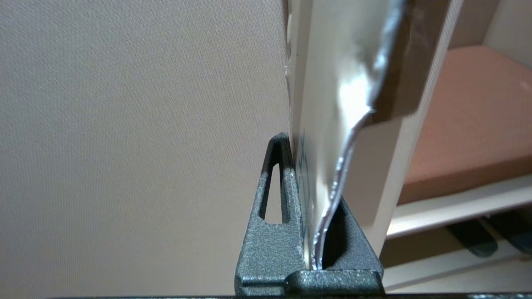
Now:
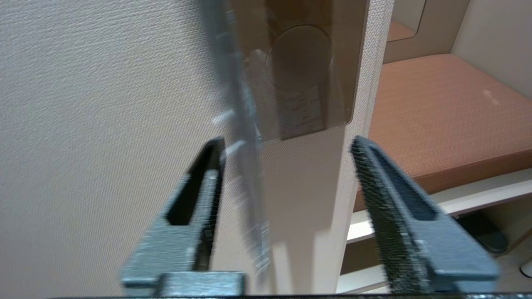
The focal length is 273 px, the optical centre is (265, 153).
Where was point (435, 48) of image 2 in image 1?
[466, 40]
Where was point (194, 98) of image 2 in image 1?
[259, 88]
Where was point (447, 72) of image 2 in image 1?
[479, 64]
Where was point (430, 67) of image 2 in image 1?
[461, 60]
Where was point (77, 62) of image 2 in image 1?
[152, 51]
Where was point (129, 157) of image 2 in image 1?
[190, 149]
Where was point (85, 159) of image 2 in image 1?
[148, 150]
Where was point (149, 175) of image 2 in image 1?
[206, 166]
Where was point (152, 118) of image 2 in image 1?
[216, 109]
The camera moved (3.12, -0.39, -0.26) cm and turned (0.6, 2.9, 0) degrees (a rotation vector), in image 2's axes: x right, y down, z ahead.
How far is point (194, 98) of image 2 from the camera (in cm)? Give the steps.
Match in image 1: (259, 88)
Lens distortion: small
With the camera's turn undone = (259, 88) rotated by (-0.6, -2.9, 0) degrees = (245, 91)
Disparity in x = 245 − 194 = 51 px
Pixels from centre = 245 − 265 = -20 px
Depth = (focal length × move right − pixels from centre × move ahead) ÷ disparity = (273 × 3.12 − (-20) × (-0.26)) ÷ 51 = (851.76 − 5.2) ÷ 51 = 846.56 ÷ 51 = 16.6 cm
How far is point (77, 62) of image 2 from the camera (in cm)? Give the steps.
Match in image 1: (152, 51)
Lens distortion: small
With the camera's turn undone = (152, 51) rotated by (-0.6, -2.9, 0) degrees = (136, 52)
Disparity in x = 136 − 77 = 59 px
Pixels from centre = 136 − 265 = -129 px
Depth = (focal length × move right − pixels from centre × move ahead) ÷ disparity = (273 × 3.12 − (-129) × (-0.26)) ÷ 59 = (851.76 − 33.54) ÷ 59 = 818.22 ÷ 59 = 13.9 cm
